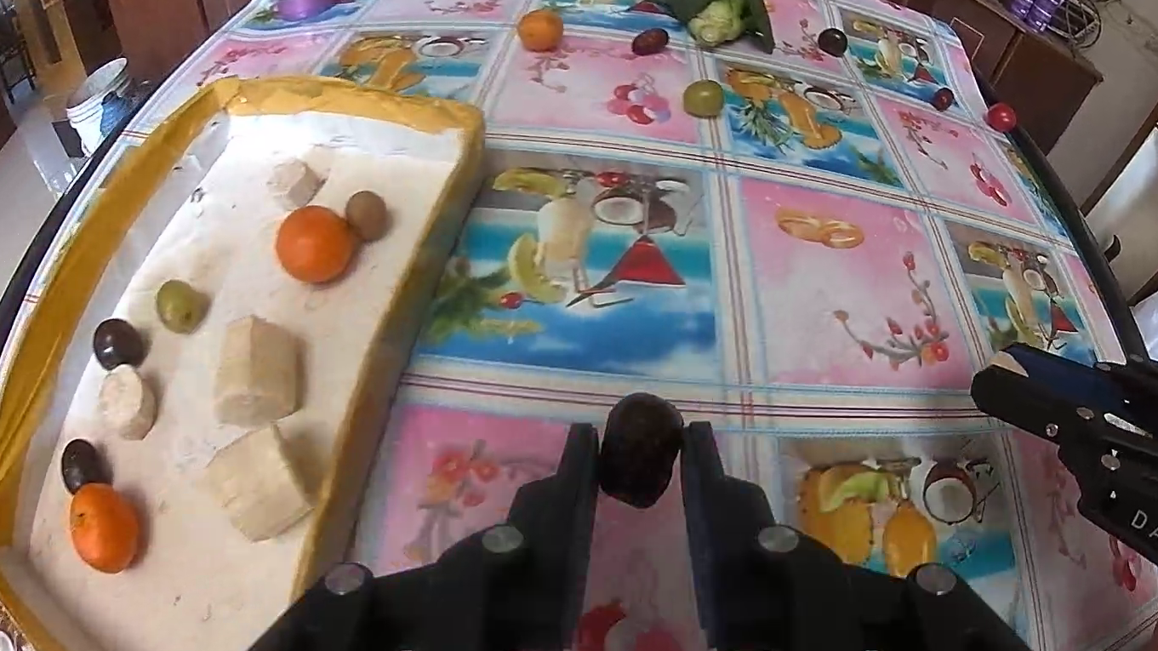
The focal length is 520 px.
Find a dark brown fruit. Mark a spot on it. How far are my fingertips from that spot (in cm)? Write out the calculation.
Where the fingertips would meet: at (636, 440), depth ≈ 13.1 cm
Dark brown fruit: at (643, 459), depth ≈ 11.4 cm
Ahead = object depth − fingertip depth = 11.4 − 13.1 = -1.7 cm
Right of the fingertips ≈ 0.2 cm
Down from the fingertips ≈ 0.0 cm
Straight-line distance = √(ahead² + right² + down²) = √((-1.7)² + 0.2² + 0.0²) = 1.7 cm
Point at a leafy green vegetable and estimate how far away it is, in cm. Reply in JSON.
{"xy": [714, 3], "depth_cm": 35.6}
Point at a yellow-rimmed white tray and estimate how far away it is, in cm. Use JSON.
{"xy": [407, 271], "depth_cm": 16.7}
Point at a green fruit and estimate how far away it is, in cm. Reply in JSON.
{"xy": [703, 97], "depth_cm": 30.2}
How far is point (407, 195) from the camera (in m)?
0.237
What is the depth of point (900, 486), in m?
0.191
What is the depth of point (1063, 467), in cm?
20.5
